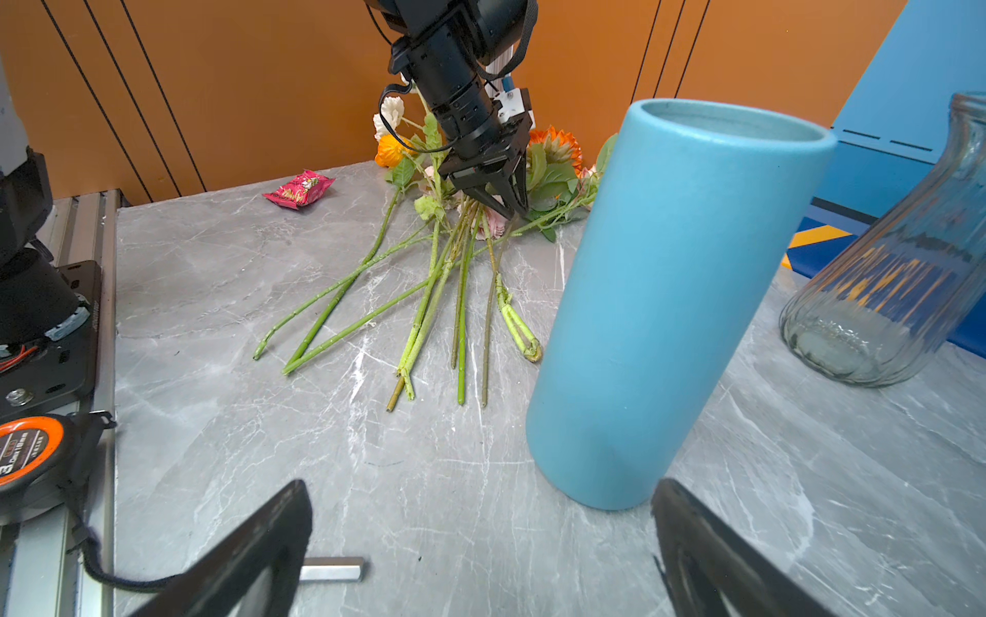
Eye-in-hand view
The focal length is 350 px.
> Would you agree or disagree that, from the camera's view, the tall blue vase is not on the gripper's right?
disagree
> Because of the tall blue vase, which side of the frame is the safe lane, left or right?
left
